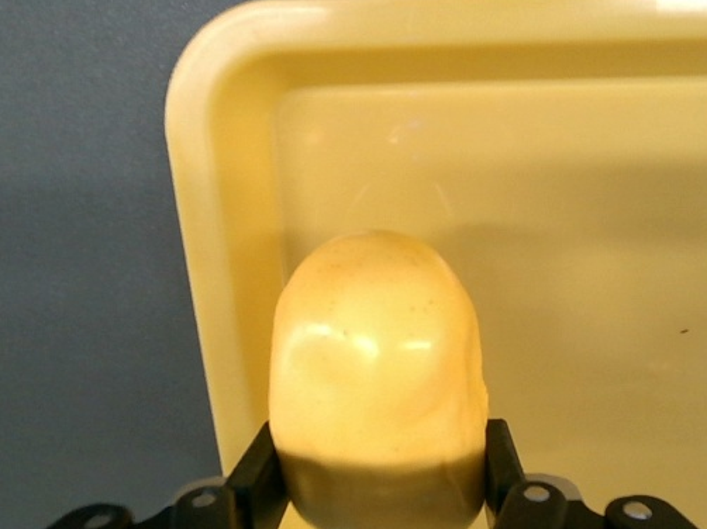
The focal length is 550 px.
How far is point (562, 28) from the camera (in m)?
0.159
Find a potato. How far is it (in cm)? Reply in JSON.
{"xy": [378, 377], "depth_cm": 12.9}
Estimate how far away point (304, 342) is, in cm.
13.3
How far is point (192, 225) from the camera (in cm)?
17.1
